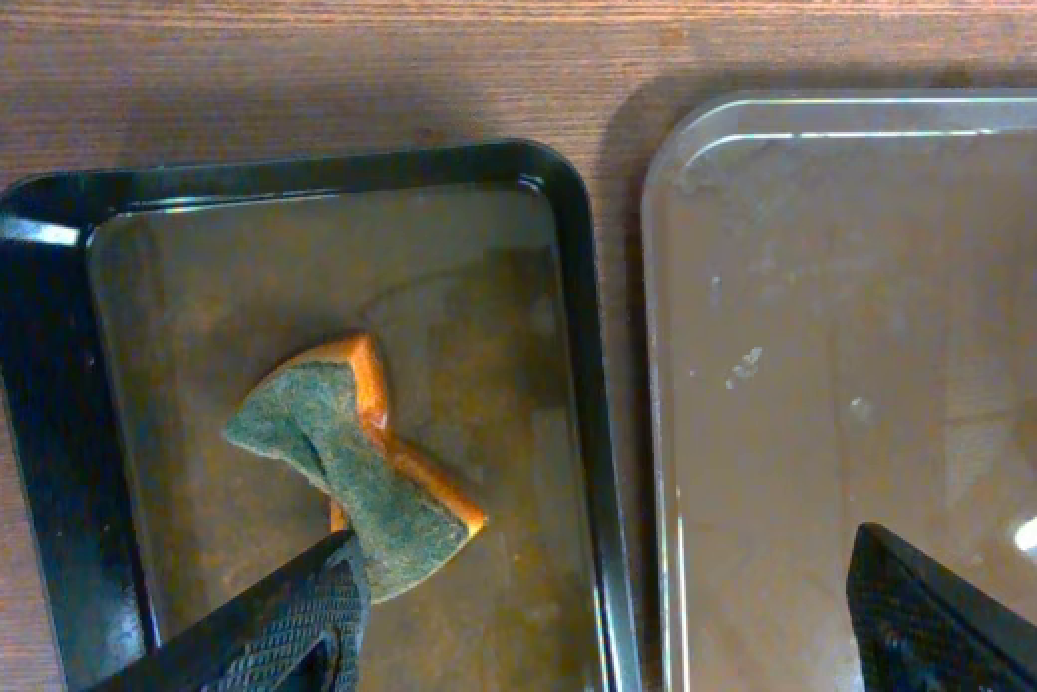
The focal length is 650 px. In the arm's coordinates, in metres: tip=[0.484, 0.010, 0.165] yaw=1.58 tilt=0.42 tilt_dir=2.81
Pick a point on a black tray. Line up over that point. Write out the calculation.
Black tray: at (40, 222)
Going straight down, the gripper lands at: (549, 392)
Gap right in the picture: about -0.167 m
Gap up in the picture: about 0.062 m
Picture right, in the arm's axes = (cos(yaw), sin(yaw)) = (cos(1.58), sin(1.58)) = (-0.009, 1.000)
Picture up, in the arm's axes = (-sin(yaw), cos(yaw)) = (-1.000, -0.009)
Move = gap right * picture right + gap up * picture up = -0.167 * (-0.009, 1.000) + 0.062 * (-1.000, -0.009) = (-0.060, -0.168) m
Goal = tip + move = (0.484, 0.010) + (-0.060, -0.168) = (0.424, -0.158) m
Length of the move = sqrt((-0.060)^2 + (-0.168)^2) = 0.178 m
Lined up already (within 0.02 m)? 0.178 >= 0.02, so no
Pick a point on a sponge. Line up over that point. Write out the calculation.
Sponge: at (312, 419)
Going straight down, the gripper lands at: (549, 392)
Gap right in the picture: about -0.083 m
Gap up in the picture: about -0.004 m
Picture right, in the arm's axes = (cos(yaw), sin(yaw)) = (cos(1.58), sin(1.58)) = (-0.009, 1.000)
Picture up, in the arm's axes = (-sin(yaw), cos(yaw)) = (-1.000, -0.009)
Move = gap right * picture right + gap up * picture up = -0.083 * (-0.009, 1.000) + (-0.004) * (-1.000, -0.009) = (0.005, -0.083) m
Goal = tip + move = (0.484, 0.010) + (0.005, -0.083) = (0.489, -0.073) m
Length of the move = sqrt(0.005^2 + (-0.083)^2) = 0.083 m
Lined up already (within 0.02 m)? 0.083 >= 0.02, so no
